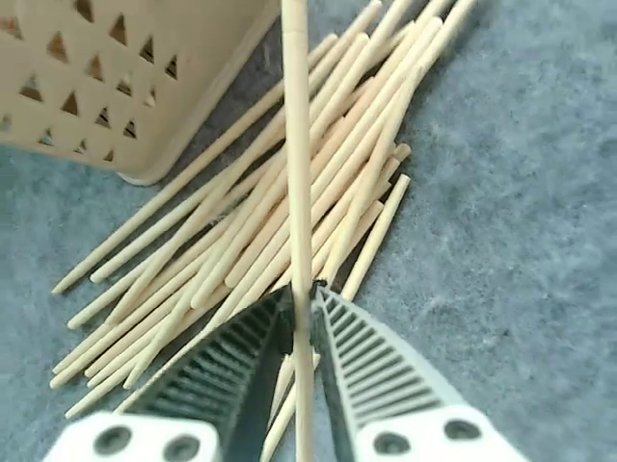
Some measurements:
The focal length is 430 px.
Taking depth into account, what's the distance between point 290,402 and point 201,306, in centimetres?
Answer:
About 5.9 centimetres.
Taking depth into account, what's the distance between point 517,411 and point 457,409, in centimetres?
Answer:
About 10.8 centimetres.
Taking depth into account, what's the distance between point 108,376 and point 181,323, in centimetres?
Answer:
About 5.0 centimetres.
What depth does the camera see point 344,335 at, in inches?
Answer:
About 4.1 inches.
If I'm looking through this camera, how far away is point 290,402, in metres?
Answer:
About 0.186 metres.
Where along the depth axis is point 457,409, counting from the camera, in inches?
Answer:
About 3.1 inches.
